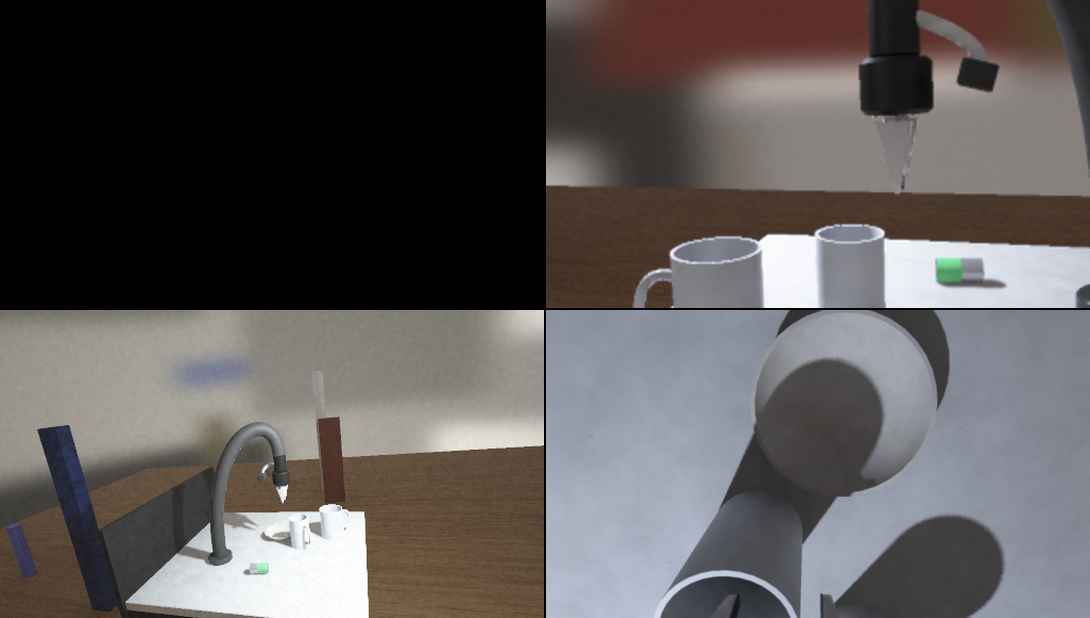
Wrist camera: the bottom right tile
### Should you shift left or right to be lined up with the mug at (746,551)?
Left

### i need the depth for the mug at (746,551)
18 cm

